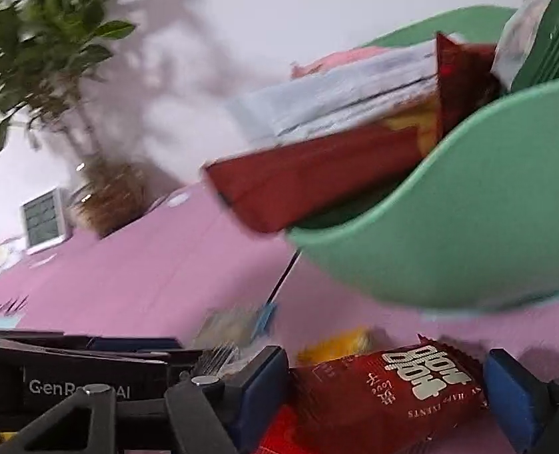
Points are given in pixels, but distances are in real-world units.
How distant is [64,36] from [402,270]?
0.370 m

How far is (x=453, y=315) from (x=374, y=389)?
84mm

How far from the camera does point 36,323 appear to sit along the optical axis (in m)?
0.419

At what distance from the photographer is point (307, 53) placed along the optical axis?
0.445 metres

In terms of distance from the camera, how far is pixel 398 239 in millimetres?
130

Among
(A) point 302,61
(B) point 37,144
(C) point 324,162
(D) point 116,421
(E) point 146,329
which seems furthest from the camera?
(B) point 37,144

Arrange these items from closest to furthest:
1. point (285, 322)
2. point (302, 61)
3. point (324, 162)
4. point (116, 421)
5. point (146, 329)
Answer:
point (116, 421) < point (324, 162) < point (285, 322) < point (146, 329) < point (302, 61)

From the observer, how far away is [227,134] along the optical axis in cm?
51.4

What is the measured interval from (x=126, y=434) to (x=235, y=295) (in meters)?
0.211

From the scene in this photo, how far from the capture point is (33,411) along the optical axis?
0.411ft

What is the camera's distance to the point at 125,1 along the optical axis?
1.517ft

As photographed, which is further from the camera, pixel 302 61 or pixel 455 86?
pixel 302 61

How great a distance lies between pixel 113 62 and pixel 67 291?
0.242 m

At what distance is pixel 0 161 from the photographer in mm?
639

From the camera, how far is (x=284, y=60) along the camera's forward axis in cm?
45.5

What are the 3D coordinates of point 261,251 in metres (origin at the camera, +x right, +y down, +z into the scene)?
(-0.012, 0.015, 0.325)

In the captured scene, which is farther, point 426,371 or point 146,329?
point 146,329

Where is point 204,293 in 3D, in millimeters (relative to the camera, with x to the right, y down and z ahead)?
(-48, 41, 313)

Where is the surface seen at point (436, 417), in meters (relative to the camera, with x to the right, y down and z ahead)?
(0.041, 0.052, 0.124)

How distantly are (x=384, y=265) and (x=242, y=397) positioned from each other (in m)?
0.060

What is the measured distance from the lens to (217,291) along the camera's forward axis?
0.309 meters

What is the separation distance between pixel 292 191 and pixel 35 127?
21.94 inches

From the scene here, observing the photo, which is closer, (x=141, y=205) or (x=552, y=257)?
(x=552, y=257)
